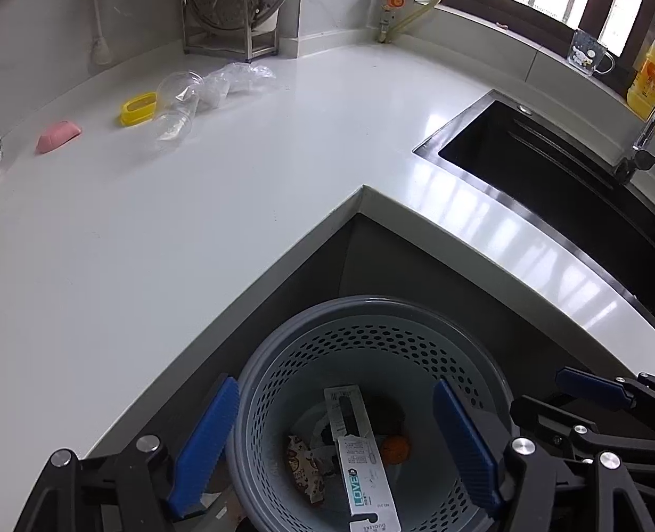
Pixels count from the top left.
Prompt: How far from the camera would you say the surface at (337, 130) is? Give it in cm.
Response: 36.7cm

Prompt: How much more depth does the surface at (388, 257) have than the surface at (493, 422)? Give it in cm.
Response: 30.3cm

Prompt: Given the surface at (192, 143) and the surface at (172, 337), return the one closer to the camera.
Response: the surface at (172, 337)

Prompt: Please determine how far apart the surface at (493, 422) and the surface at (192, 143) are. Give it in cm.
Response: 37.9cm

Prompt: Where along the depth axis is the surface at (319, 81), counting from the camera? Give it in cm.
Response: 46.7cm

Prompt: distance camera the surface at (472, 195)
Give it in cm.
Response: 32.0cm

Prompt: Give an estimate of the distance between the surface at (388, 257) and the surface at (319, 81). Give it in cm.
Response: 31.3cm

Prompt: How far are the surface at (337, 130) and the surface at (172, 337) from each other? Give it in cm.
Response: 29.3cm

